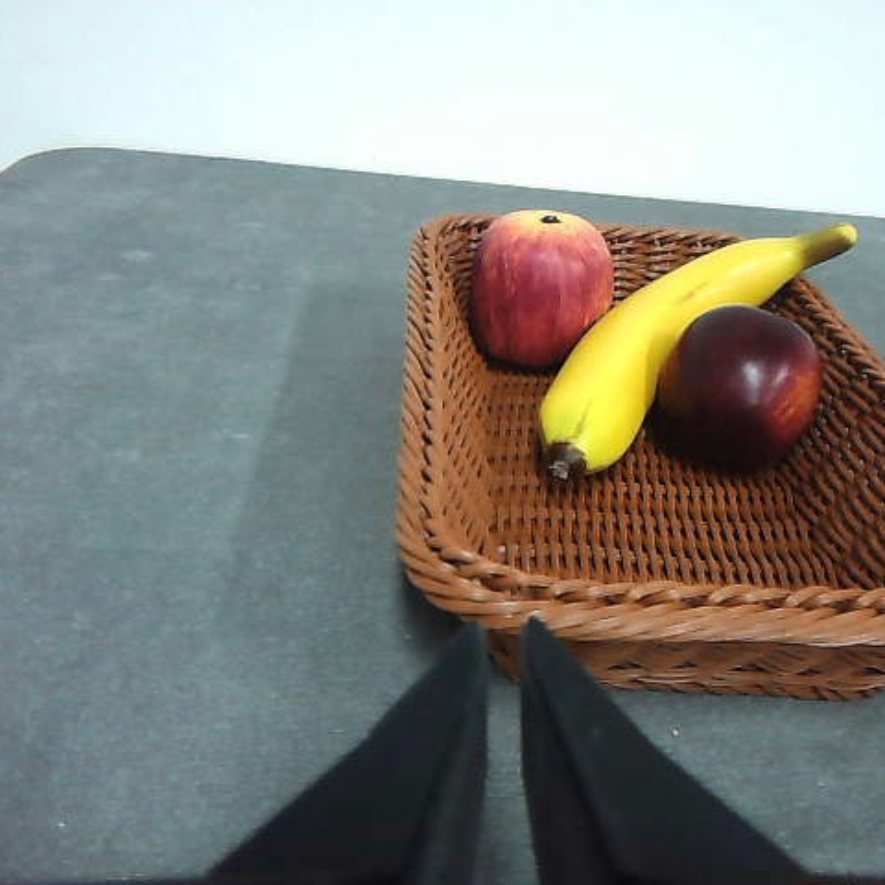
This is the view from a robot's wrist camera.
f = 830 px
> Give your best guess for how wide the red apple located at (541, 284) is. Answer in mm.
Something like 68 mm.
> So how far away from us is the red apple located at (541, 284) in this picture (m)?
0.380 m, roughly.
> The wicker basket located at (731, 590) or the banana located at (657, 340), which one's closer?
the wicker basket
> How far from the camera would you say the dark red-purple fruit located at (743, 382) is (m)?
The depth is 0.328 m.
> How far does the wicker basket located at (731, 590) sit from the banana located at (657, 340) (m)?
It comes to 0.174 m.
